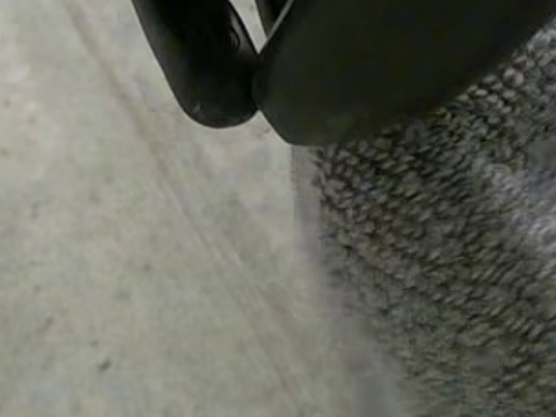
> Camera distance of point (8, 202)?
63.9 centimeters
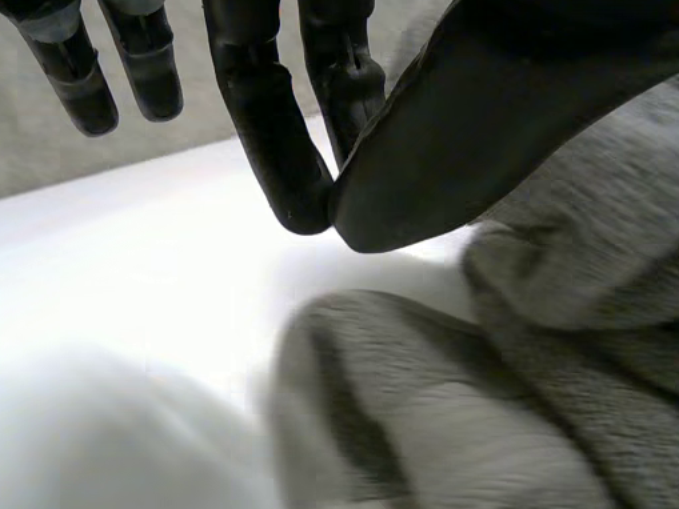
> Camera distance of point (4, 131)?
54.4 centimeters
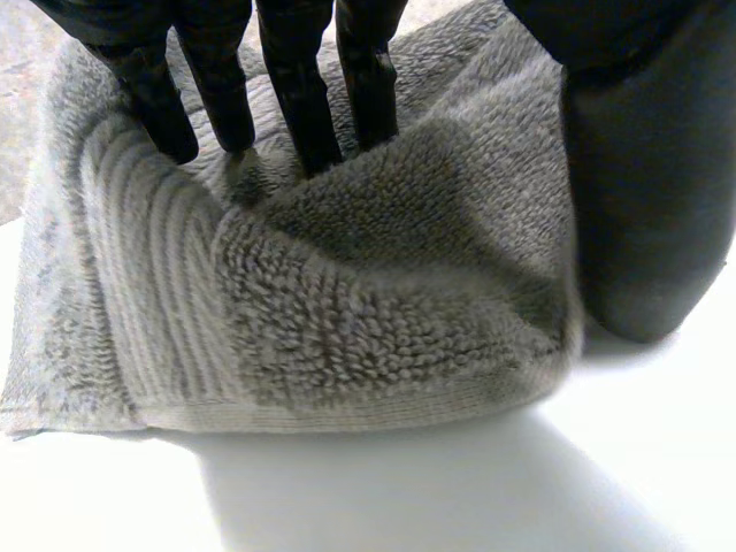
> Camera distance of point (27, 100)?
51.4 centimeters
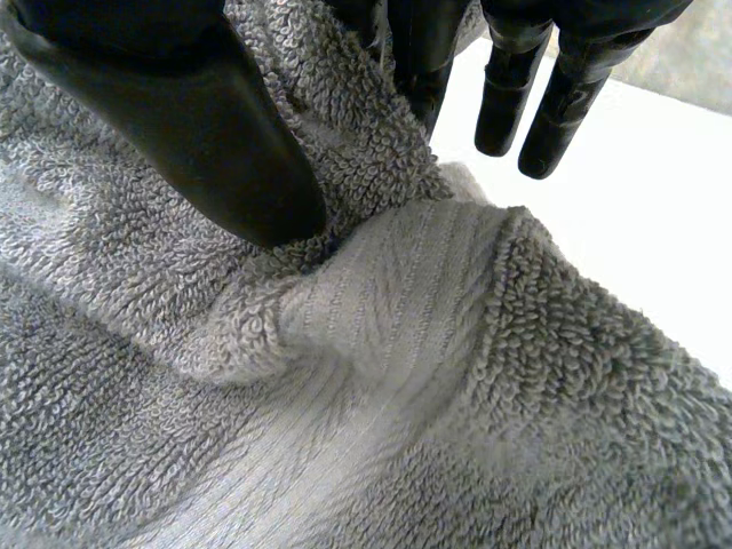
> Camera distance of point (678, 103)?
53.5 centimeters
